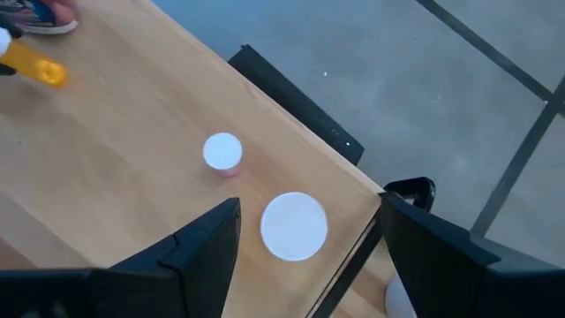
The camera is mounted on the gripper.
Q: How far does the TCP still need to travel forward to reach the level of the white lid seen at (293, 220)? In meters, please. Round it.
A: Around 0.07 m.
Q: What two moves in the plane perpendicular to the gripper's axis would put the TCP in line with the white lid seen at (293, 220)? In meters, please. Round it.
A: 0.01 m left and 0.05 m down.
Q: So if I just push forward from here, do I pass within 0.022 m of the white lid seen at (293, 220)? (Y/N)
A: N.
